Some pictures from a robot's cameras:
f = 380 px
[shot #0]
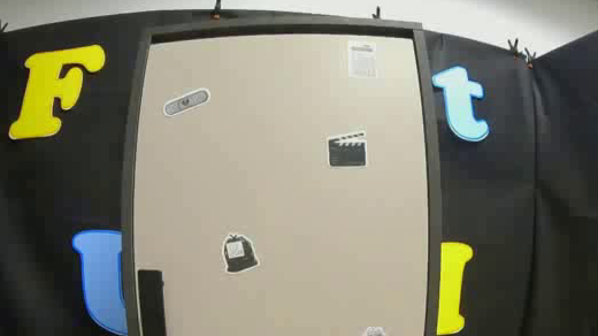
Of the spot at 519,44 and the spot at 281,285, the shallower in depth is the spot at 281,285.
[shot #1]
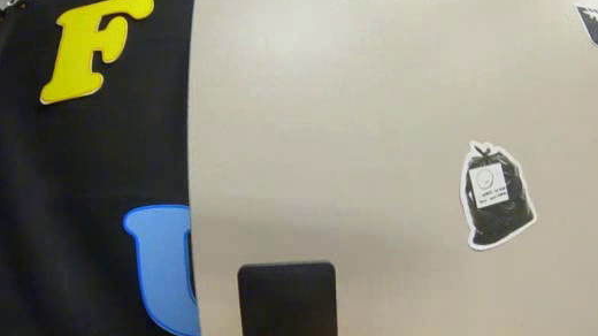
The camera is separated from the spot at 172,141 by 29 in.
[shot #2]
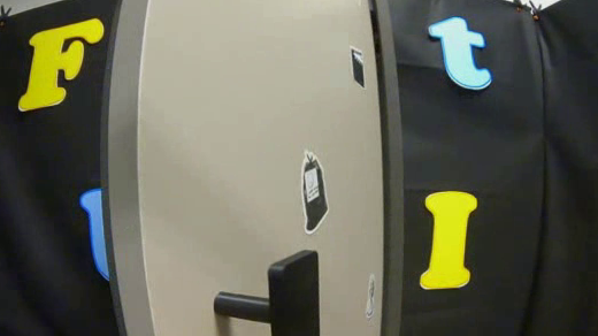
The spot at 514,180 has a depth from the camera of 37 in.
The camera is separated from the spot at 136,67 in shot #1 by 31 in.
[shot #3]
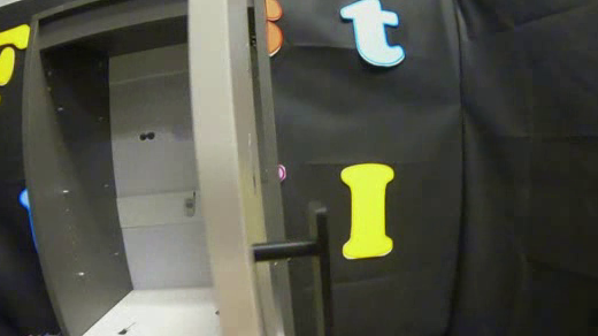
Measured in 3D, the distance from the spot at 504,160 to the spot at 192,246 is 34 in.
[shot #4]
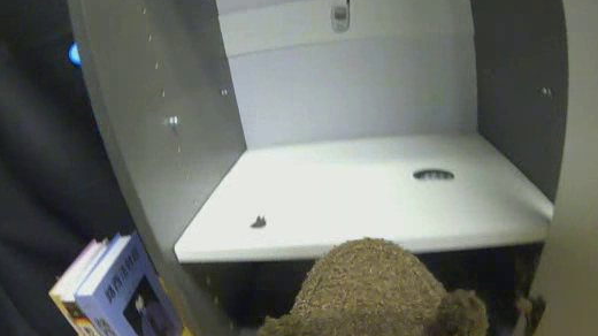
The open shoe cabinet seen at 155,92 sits 13 in from the camera.
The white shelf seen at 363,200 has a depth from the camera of 14 in.
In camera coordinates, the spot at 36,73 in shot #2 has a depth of 37 in.
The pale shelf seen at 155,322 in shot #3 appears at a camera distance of 22 in.
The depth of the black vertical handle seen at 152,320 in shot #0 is 16 in.
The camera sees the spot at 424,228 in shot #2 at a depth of 37 in.
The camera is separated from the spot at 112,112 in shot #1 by 30 in.
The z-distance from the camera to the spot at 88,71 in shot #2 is 38 in.
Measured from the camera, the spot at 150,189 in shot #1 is 28 in away.
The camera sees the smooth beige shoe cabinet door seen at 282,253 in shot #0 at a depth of 16 in.
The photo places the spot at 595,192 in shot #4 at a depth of 8 in.
